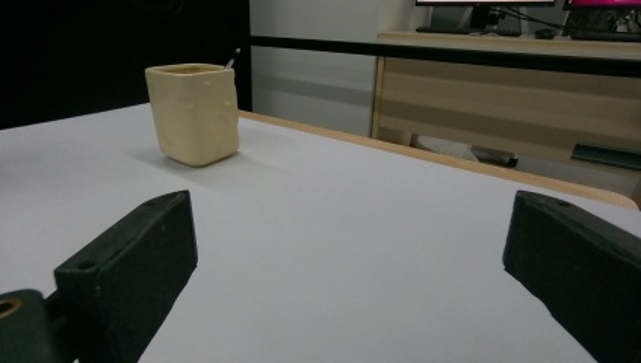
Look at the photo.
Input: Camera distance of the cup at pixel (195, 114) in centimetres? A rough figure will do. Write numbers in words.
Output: Thirty-six centimetres
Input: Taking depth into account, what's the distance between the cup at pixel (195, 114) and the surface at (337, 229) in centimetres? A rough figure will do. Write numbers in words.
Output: Twenty-one centimetres
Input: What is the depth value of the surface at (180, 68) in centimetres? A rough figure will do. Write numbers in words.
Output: Forty-one centimetres
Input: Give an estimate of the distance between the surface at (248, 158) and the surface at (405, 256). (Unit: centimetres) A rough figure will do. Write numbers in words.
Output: Twenty-five centimetres
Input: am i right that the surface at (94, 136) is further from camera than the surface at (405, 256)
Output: Yes
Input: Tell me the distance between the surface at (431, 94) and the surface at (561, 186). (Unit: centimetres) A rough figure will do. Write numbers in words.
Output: One hundred nine centimetres
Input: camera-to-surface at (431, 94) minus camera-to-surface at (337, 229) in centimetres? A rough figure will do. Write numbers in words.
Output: One hundred thirteen centimetres
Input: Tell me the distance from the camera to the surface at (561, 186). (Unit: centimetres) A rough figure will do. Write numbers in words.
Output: Forty-two centimetres
